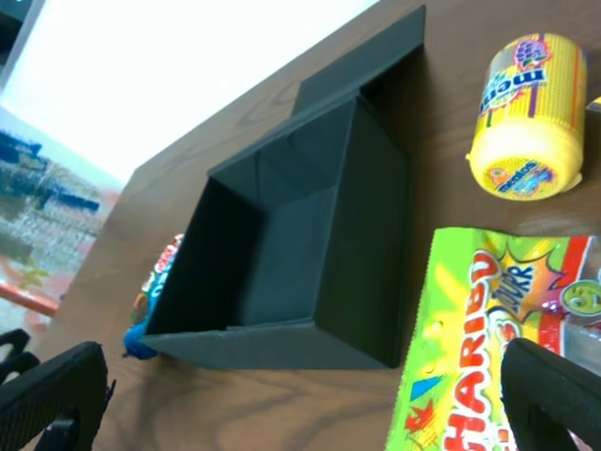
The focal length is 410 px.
In this picture, how far from the camera is the yellow can at <525, 157>? Answer: approximately 21.9 centimetres
Tell me how long the yellow can at <525, 157> is, end to end. Answer: approximately 10.1 centimetres
